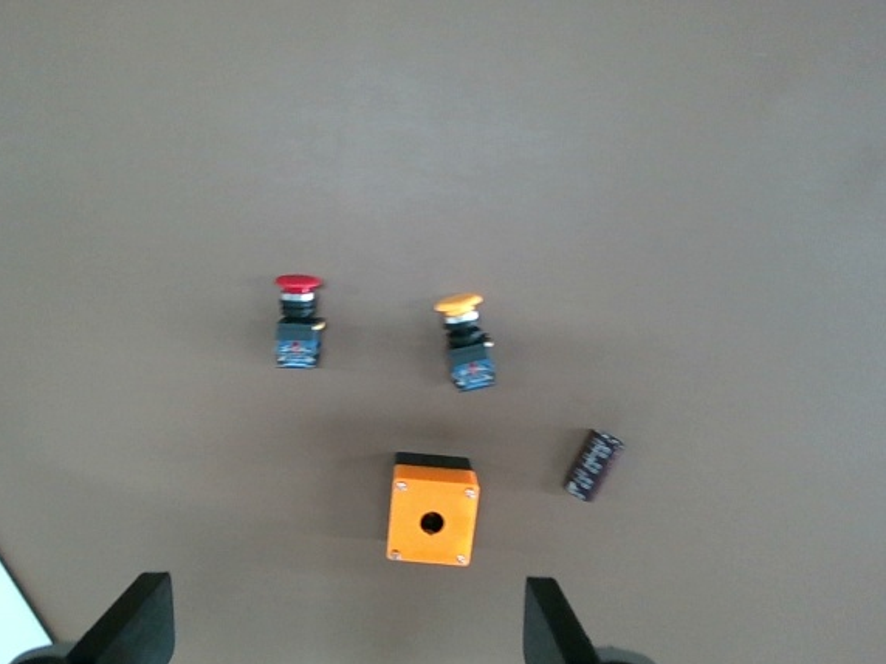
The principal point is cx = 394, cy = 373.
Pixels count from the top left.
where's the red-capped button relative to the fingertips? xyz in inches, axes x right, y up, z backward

(-3.0, 5.4, -13.5)

